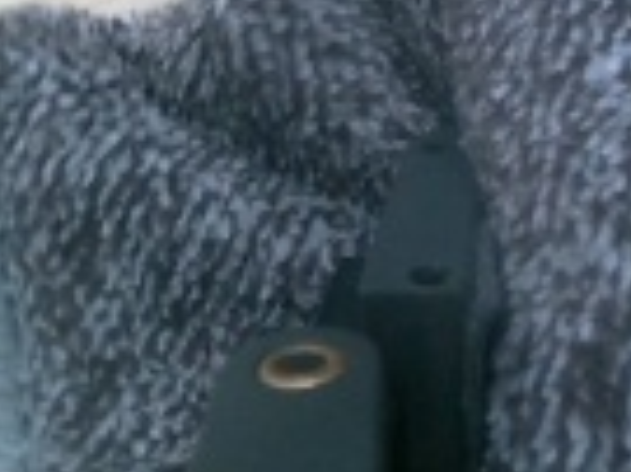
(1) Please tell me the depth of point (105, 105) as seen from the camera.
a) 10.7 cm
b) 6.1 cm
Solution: a
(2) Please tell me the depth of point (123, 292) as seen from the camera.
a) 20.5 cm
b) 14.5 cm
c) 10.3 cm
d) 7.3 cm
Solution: c
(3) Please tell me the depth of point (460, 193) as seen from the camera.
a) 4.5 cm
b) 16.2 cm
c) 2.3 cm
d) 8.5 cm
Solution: d
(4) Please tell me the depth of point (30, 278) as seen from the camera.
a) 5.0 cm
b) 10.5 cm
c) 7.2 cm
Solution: b
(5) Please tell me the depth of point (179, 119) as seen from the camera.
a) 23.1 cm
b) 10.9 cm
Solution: b
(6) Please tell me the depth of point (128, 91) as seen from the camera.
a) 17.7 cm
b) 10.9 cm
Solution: b
